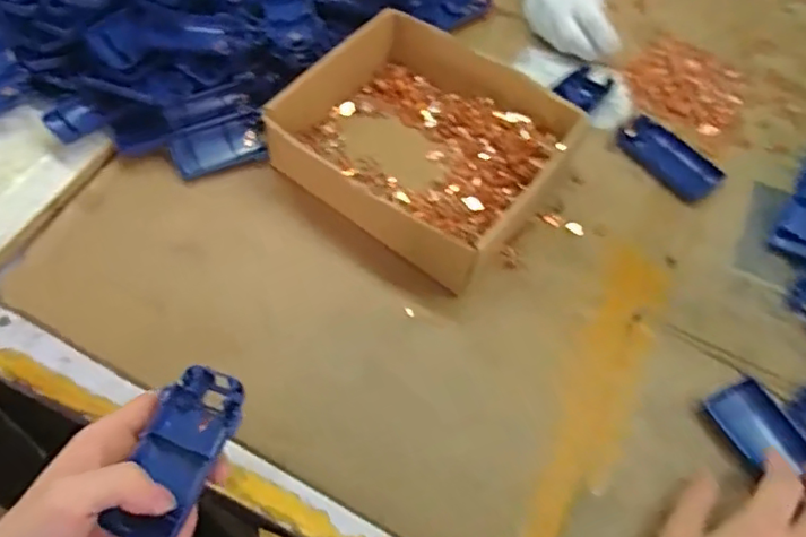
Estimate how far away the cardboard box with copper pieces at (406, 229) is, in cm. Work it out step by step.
Edge pixels: (315, 63), (534, 216)
Actual size ≈ 23.4 cm
Size in the image = sqrt((534 - 315)^2 + (216 - 63)^2) = 267 px
Focal length ≈ 690 px
Distance from the camera = focal length * actual size / size in the image = 690 * 23.4 / 267 = 60.5 cm
